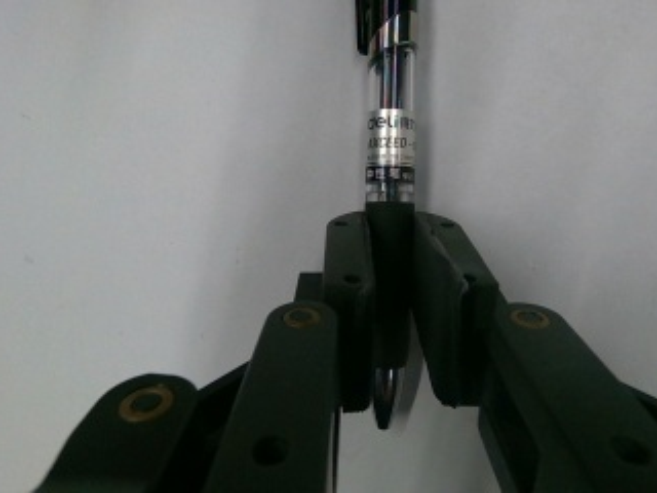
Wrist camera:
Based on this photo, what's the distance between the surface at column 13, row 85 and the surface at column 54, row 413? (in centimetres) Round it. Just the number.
11
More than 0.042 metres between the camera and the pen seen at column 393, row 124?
yes
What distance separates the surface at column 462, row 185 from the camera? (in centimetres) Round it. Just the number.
10
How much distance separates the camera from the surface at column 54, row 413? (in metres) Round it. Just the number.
0.15
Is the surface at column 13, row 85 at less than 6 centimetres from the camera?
no
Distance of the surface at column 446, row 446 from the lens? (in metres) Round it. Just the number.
0.11
